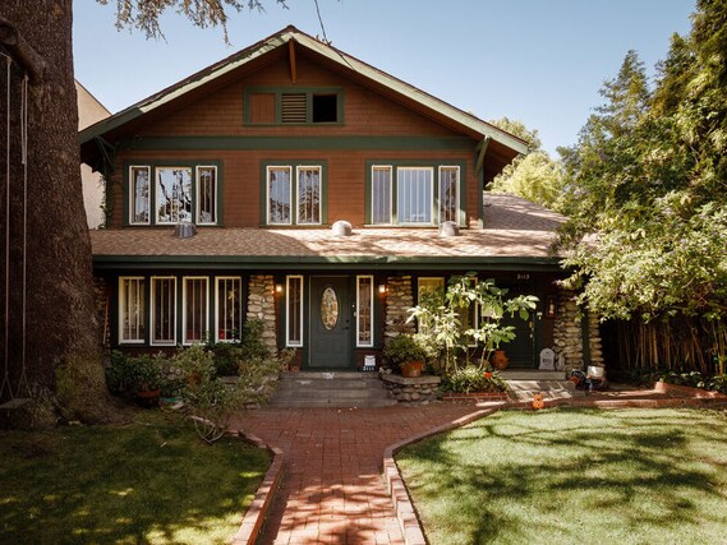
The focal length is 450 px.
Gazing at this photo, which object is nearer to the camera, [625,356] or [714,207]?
[714,207]

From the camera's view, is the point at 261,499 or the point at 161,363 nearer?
the point at 261,499

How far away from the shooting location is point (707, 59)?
748 centimetres

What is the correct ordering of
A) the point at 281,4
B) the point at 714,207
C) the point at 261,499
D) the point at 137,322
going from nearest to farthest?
1. the point at 261,499
2. the point at 714,207
3. the point at 281,4
4. the point at 137,322

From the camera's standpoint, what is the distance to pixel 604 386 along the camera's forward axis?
9864mm

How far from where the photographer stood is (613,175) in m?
7.82

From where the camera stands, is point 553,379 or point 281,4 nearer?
point 281,4

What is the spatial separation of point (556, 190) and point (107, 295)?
20591 millimetres

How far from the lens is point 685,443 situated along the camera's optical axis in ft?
17.9

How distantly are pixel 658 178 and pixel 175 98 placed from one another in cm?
1046

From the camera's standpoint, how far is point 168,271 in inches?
424

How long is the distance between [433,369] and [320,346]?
2764 mm

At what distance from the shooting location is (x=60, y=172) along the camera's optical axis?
6.63 metres

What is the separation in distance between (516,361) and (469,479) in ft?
21.2

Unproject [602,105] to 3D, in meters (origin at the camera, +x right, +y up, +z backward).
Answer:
(13.34, 9.34, -24.88)

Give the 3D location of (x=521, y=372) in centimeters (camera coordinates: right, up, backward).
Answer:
(352, -221, -997)

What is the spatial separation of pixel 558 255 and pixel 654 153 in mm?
2731

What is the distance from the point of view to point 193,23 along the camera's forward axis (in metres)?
9.52

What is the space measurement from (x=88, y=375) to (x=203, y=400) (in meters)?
2.01

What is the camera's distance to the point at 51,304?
640 cm

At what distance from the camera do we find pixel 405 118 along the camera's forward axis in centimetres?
1154

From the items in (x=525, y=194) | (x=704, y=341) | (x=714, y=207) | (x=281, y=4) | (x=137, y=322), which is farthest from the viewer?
(x=525, y=194)

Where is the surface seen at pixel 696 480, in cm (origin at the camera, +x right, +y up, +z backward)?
(331, -207, -439)
